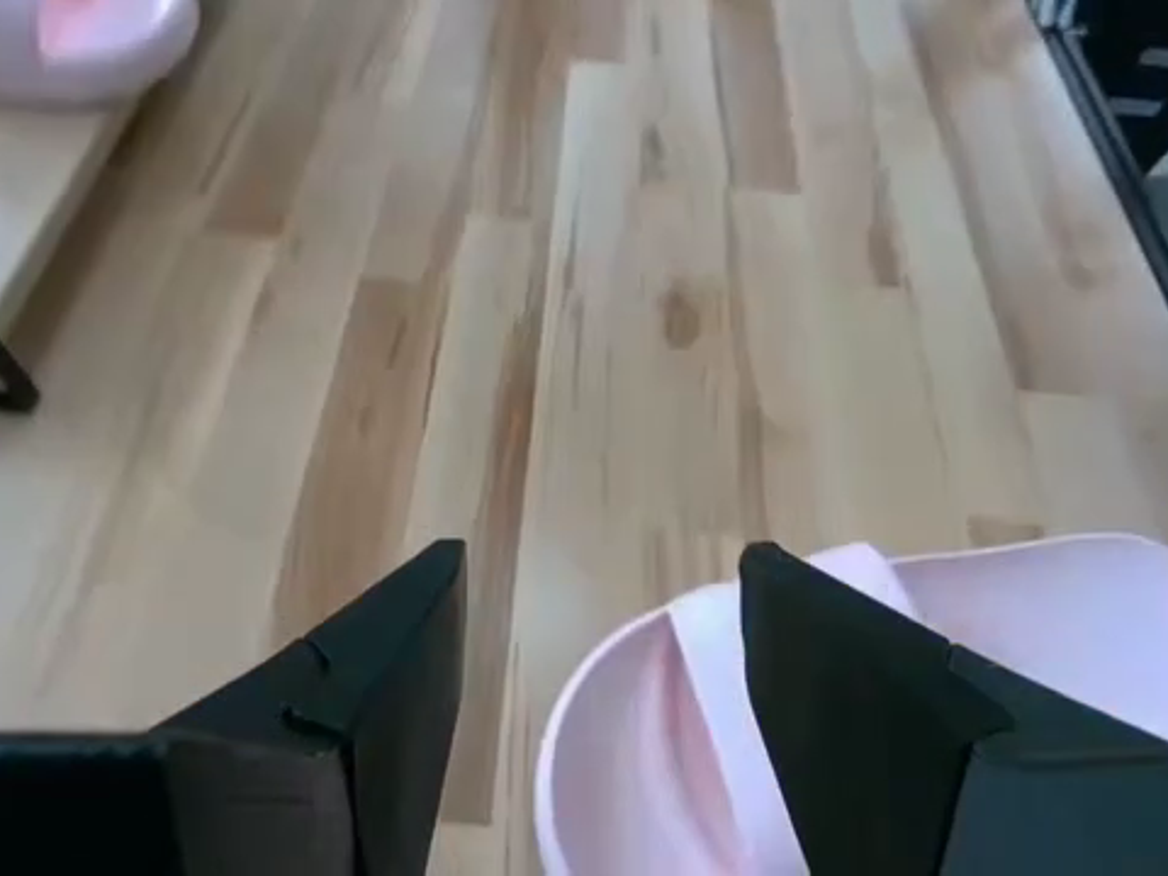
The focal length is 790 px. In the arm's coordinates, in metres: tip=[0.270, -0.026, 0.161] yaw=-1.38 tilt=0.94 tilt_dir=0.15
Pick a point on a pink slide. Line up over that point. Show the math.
Pink slide: pixel (15, 49)
Where the gripper would land: (547, 803)
Offset right in the picture ≈ -0.231 m
Offset up in the picture ≈ 0.279 m
Picture right, in the arm's axes = (cos(yaw), sin(yaw)) = (cos(-1.38), sin(-1.38)) = (0.190, -0.982)
Picture up, in the arm's axes = (-sin(yaw), cos(yaw)) = (0.982, 0.190)
Move = offset right * picture right + offset up * picture up = -0.231 * (0.190, -0.982) + 0.279 * (0.982, 0.190) = (0.230, 0.280) m
New position = tip + move = (0.270, -0.026) + (0.230, 0.280) = (0.500, 0.254) m
Distance to move = sqrt(0.230^2 + 0.280^2) = 0.362 m
Lined up before the move (within 0.02 m)? 0.362 >= 0.02, so no
